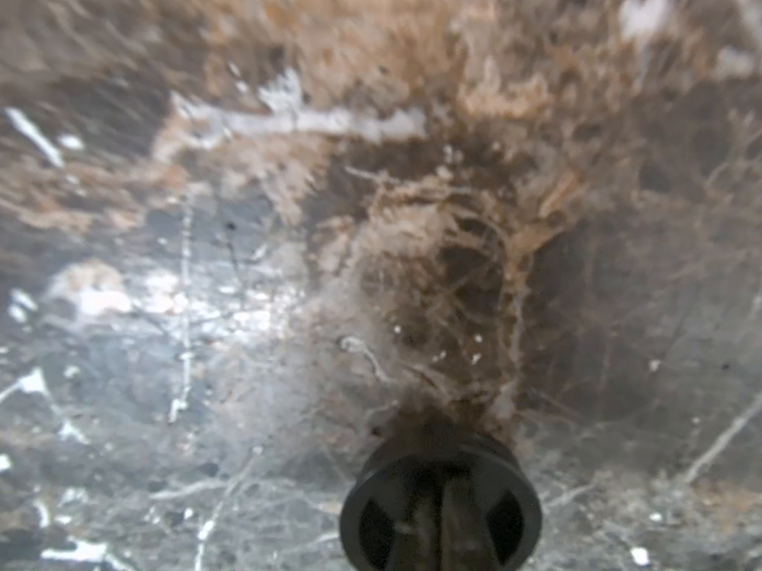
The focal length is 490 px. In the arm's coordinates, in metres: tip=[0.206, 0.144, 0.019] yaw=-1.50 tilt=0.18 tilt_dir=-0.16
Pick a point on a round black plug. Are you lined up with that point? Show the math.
Round black plug: pixel (373, 522)
Going straight down, the gripper lands at: (442, 461)
Offset right in the image ~ -0.013 m
Offset up in the image ~ -0.001 m
Image right, in the arm's axes = (cos(yaw), sin(yaw)) = (cos(-1.50), sin(-1.50)) = (0.071, -0.997)
Image up, in the arm's axes = (-sin(yaw), cos(yaw)) = (0.997, 0.071)
Move = offset right * image right + offset up * image up = -0.013 * (0.071, -0.997) + (-0.001) * (0.997, 0.071) = (-0.002, 0.013) m
Goal = tip + move = (0.206, 0.144) + (-0.002, 0.013) = (0.204, 0.157) m
Distance to move = sqrt((-0.002)**2 + 0.013**2) = 0.013 m
Lined up (within 0.02 m)? 0.013 < 0.02, so yes
